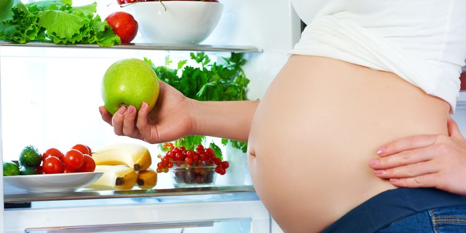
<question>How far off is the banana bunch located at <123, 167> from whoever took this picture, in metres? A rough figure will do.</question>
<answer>Approx. 1.6 m</answer>
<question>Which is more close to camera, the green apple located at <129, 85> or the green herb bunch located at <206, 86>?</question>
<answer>The green apple</answer>
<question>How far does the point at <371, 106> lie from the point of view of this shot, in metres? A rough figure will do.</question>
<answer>Approx. 1.0 m</answer>
